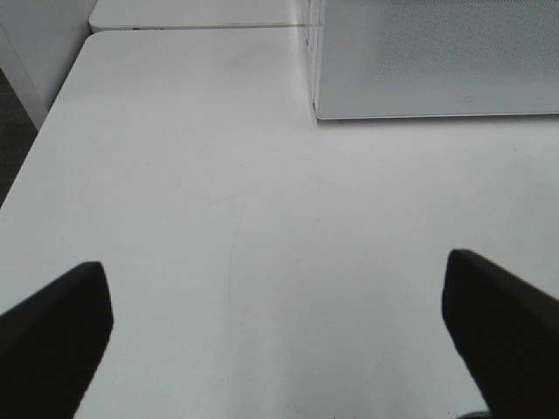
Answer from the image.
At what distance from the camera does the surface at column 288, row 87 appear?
I'd estimate 0.592 m.
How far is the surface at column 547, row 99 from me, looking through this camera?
The surface at column 547, row 99 sits about 0.517 m away.
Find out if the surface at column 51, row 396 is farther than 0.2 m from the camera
no
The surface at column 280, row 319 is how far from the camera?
I'd estimate 0.376 m.
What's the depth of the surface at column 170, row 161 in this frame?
It's roughly 0.506 m from the lens.
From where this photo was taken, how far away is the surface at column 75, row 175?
It's 0.495 m away.
